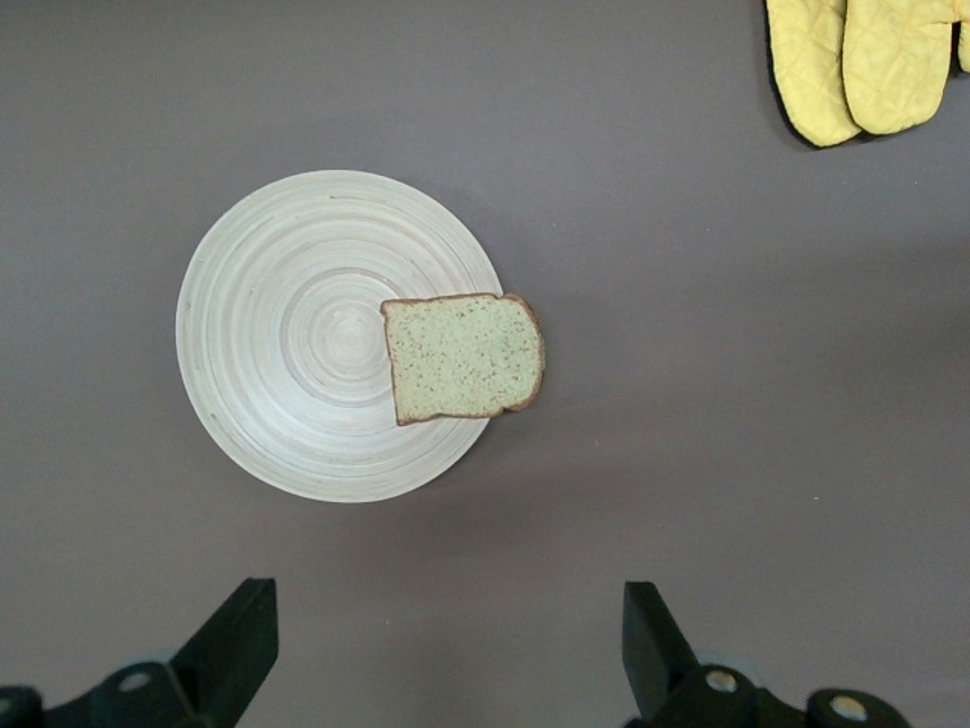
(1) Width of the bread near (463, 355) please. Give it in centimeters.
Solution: 14.2cm
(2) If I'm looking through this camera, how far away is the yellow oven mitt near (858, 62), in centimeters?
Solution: 51.2cm
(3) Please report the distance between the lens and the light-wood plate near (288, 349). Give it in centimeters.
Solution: 55.5cm
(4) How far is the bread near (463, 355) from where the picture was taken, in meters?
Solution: 0.520m
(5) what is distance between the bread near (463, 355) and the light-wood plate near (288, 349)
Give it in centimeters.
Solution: 17.0cm
